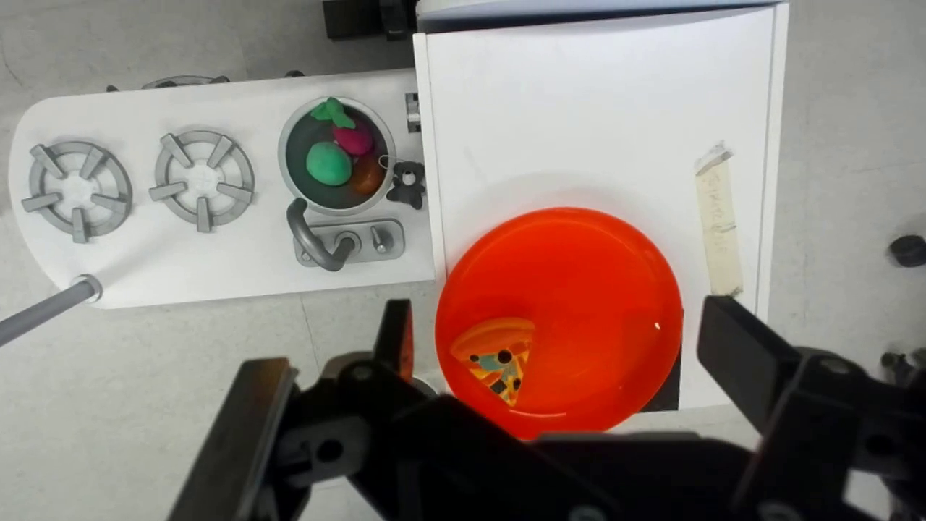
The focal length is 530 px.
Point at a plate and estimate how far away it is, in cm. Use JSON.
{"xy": [579, 289], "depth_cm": 40.1}
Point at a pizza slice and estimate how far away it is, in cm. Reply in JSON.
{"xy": [499, 358], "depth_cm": 40.1}
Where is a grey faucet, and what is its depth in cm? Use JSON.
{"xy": [351, 242], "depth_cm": 74.8}
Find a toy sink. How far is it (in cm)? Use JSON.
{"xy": [327, 195], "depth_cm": 76.7}
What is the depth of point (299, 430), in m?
0.106
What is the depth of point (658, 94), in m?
0.371
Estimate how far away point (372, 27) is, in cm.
108.2
